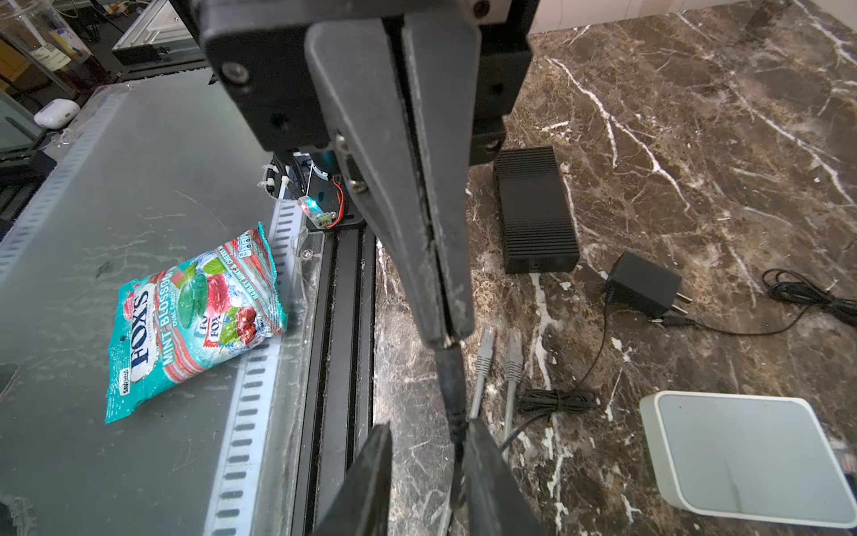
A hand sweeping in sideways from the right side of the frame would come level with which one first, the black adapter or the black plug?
the black adapter

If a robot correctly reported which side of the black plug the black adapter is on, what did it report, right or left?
right

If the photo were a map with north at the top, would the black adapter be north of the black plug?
yes

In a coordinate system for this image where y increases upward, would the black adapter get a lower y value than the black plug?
no

